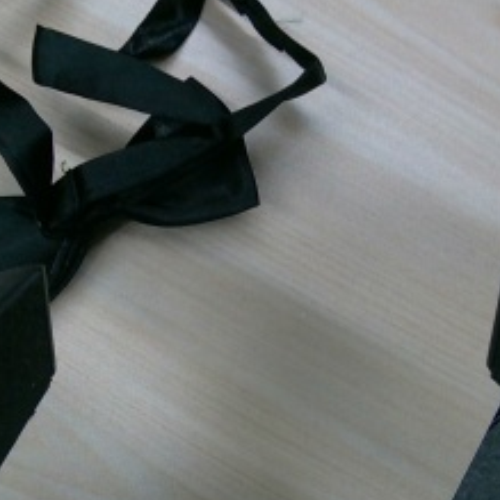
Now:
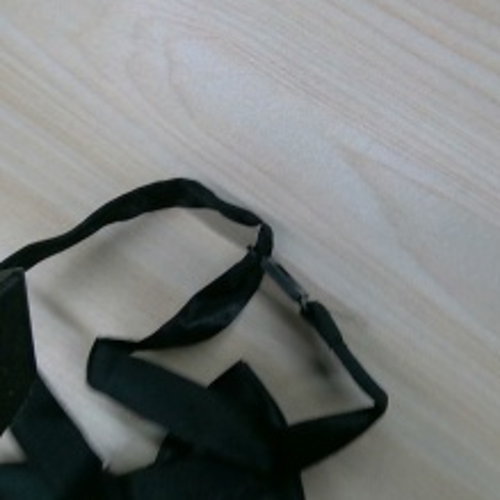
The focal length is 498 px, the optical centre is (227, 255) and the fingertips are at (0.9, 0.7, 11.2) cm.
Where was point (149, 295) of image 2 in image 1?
[95, 35]
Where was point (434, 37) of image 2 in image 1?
out of view
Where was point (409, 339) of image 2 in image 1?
[349, 50]
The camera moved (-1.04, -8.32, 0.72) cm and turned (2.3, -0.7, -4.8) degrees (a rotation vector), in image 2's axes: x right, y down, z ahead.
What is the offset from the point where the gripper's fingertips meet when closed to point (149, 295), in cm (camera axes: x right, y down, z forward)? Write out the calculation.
In image 1: (95, 35)
Lens distortion: small
With the camera's turn undone = (95, 35) rotated by (-2.3, 0.7, 4.8) degrees = (121, 49)
Parallax in y = 49 - 295 = -246 px
Pixels from centre = 49 - 255 = -206 px
Depth = (focal length · move down - pixels from centre · move ahead) / parallax = (498 · (-8.32) - (-206) · 0.72) / (-246) = (-4143.36 - (-148.32)) / (-246) = -3995.04 / (-246) = 16.2 cm
Right of the camera = (x - centre x) · depth / focal length = (149 - 227) · 16.2 / 498 = -2.5 cm
Down from the camera = (y - centre y) · depth / focal length = (295 - 255) · 16.2 / 498 = 1.3 cm
From the fingertips = (right, down, depth) - fingertips = (-2.5, 1.3, 16.2) - (0.9, 0.7, 11.2) = (-3.4, 0.6, 5.0) cm
Is that point where the fingertips would close? no
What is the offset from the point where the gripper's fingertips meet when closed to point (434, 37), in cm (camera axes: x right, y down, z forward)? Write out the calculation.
In image 1: out of view, so can't triangulate
Depth ≈ 16.9 cm
Right of the camera = (x - centre x) · depth / focal length = (434 - 227) · 16.9 / 498 = 7.0 cm
Down from the camera = (y - centre y) · depth / focal length = (37 - 255) · 16.9 / 498 = -7.4 cm
From the fingertips = (right, down, depth) - fingertips = (7.0, -7.4, 16.9) - (0.9, 0.7, 11.2) = (6.1, -8.1, 5.7) cm
Is that point where the fingertips would close? no
